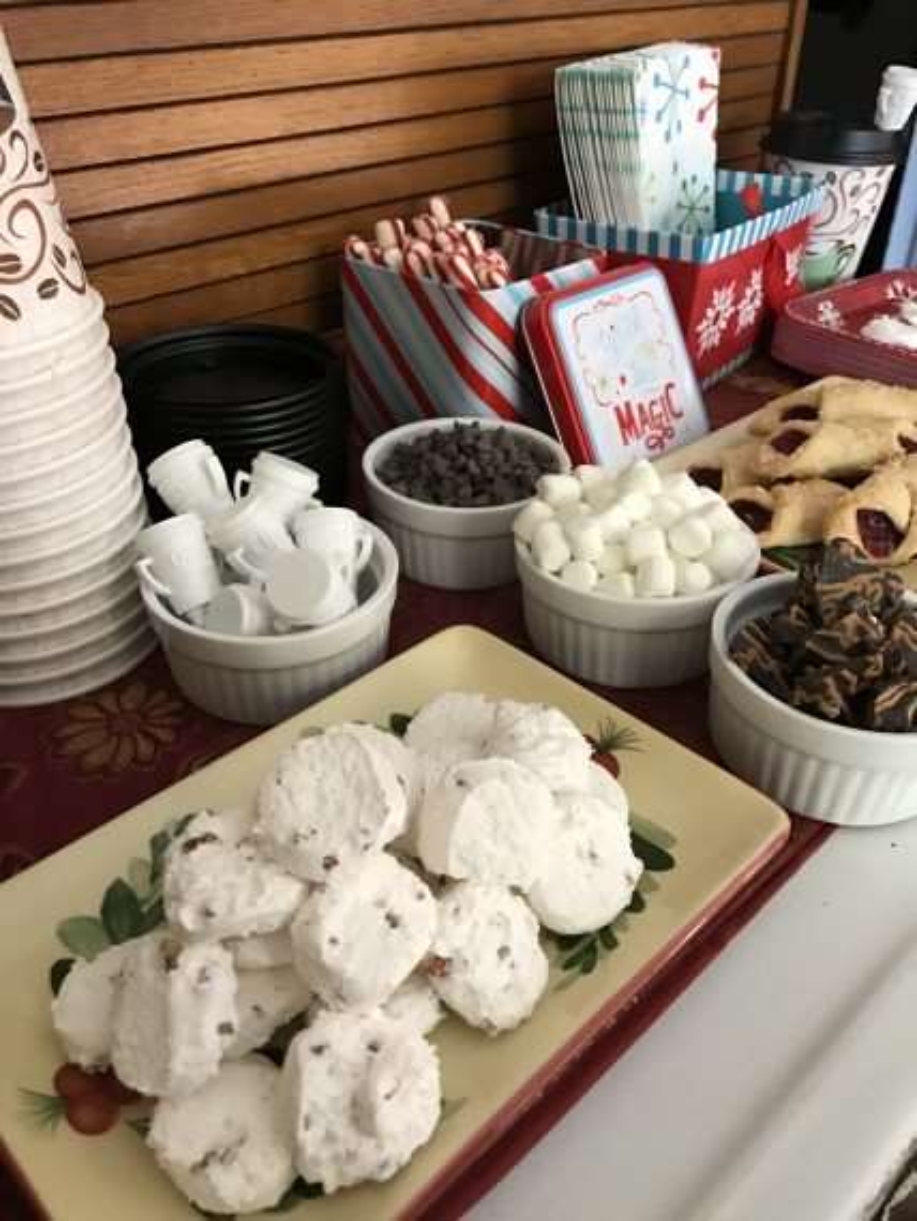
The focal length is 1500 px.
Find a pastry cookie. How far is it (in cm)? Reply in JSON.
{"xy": [358, 1097], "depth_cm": 43.9}
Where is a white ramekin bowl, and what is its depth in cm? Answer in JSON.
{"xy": [281, 658], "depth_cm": 57.7}
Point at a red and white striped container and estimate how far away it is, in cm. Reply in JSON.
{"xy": [451, 335], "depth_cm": 72.7}
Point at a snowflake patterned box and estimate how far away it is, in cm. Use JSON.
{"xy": [718, 260], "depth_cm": 81.4}
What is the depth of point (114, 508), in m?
0.586
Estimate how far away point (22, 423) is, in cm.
54.4
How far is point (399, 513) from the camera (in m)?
0.672
